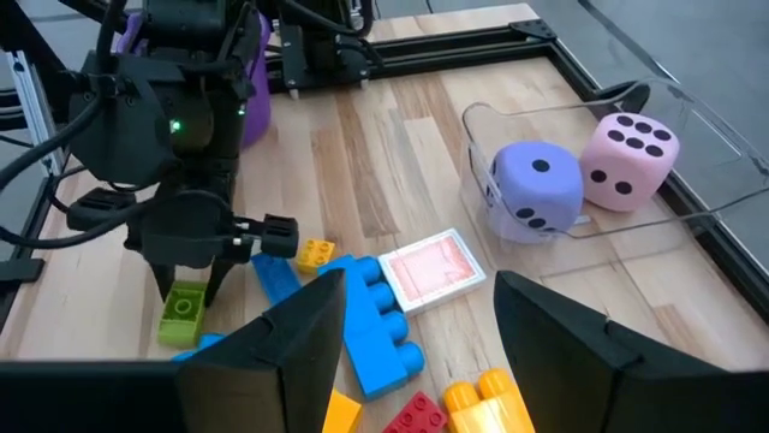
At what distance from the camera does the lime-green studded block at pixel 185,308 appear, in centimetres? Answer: 37 centimetres
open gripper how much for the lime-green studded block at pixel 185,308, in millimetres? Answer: 38 millimetres
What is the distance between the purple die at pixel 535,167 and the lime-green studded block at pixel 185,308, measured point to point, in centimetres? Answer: 36 centimetres
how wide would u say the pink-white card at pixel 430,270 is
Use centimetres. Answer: 9 centimetres
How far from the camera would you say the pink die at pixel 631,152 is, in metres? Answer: 0.40 metres
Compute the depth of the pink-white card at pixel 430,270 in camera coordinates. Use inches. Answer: 15 inches
